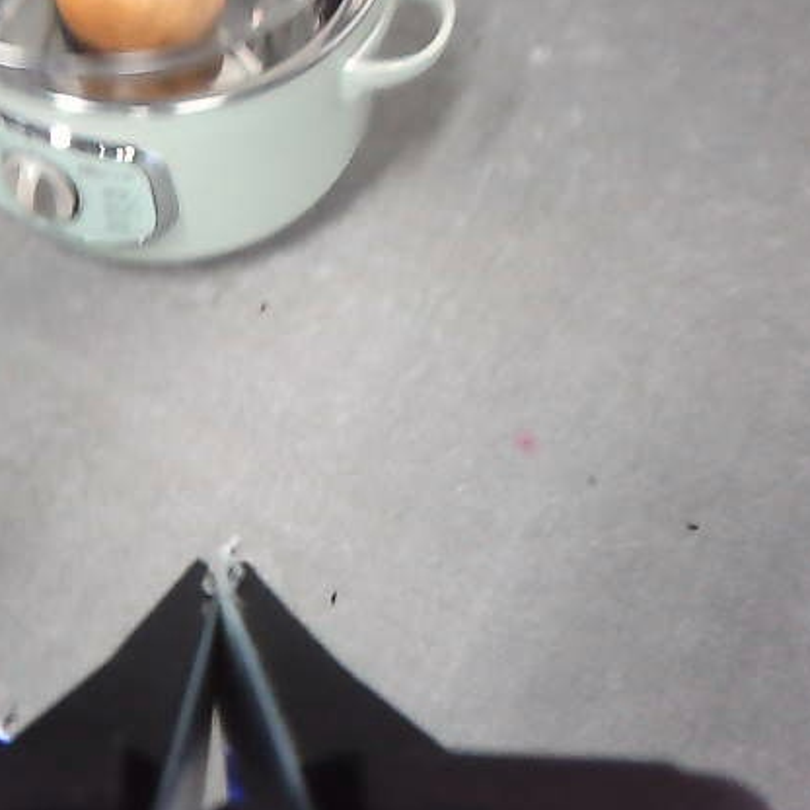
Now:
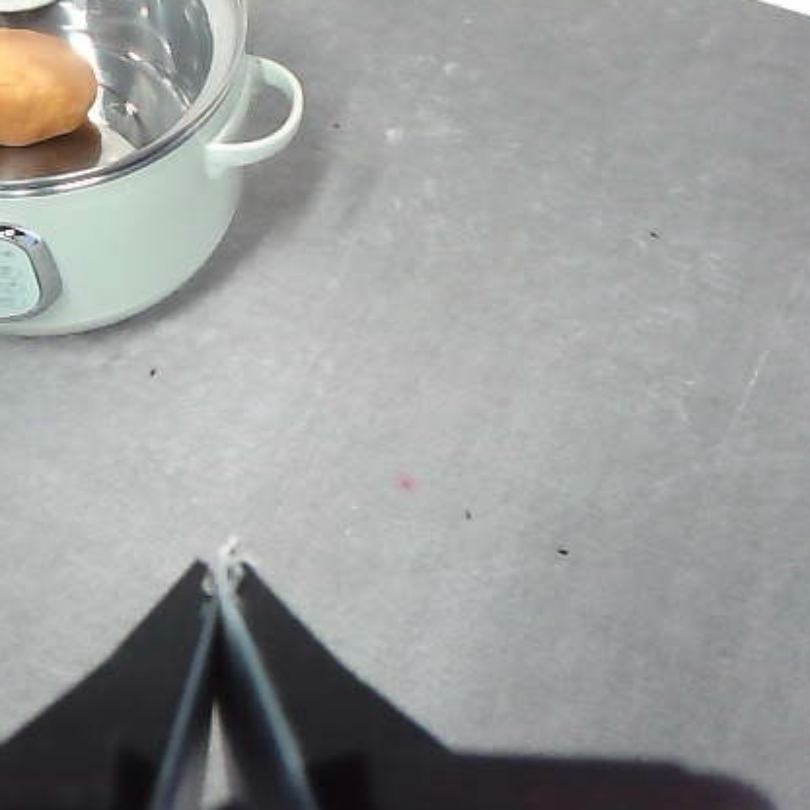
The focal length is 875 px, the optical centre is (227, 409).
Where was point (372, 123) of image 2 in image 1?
[517, 41]
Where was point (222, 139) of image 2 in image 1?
[361, 57]
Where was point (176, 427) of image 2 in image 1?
[285, 367]
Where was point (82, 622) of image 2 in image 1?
[182, 560]
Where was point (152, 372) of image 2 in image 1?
[263, 308]
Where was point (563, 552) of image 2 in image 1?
[693, 527]
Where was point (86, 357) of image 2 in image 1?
[196, 288]
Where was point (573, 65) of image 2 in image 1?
out of view
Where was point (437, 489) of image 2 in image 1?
[559, 451]
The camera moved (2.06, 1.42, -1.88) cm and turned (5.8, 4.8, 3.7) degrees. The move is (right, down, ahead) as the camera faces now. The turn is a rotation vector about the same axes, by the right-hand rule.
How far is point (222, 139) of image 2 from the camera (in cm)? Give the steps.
Match in image 1: (361, 57)
Lens distortion: small
With the camera's turn undone = (361, 57) rotated by (-5.8, -4.8, -3.7) degrees = (264, 153)
Parallax in x = 264 − 222 = 42 px
Pixels from centre = 264 − 227 = 37 px
Depth = (focal length × move right − pixels from centre × move ahead) ÷ parallax = (875 × 2.06 − 37 × (-1.88)) ÷ 42 = (1802.5 − (-69.56)) ÷ 42 = 1872.06 ÷ 42 = 44.6 cm
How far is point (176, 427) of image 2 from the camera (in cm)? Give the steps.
Match in image 1: (285, 367)
Lens distortion: small
With the camera's turn undone = (285, 367) rotated by (-5.8, -4.8, -3.7) degrees = (212, 454)
Parallax in x = 212 − 176 = 36 px
Pixels from centre = 212 − 227 = -15 px
Depth = (focal length × move right − pixels from centre × move ahead) ÷ parallax = (875 × 2.06 − (-15) × (-1.88)) ÷ 36 = (1802.5 − 28.2) ÷ 36 = 1774.3 ÷ 36 = 49.3 cm
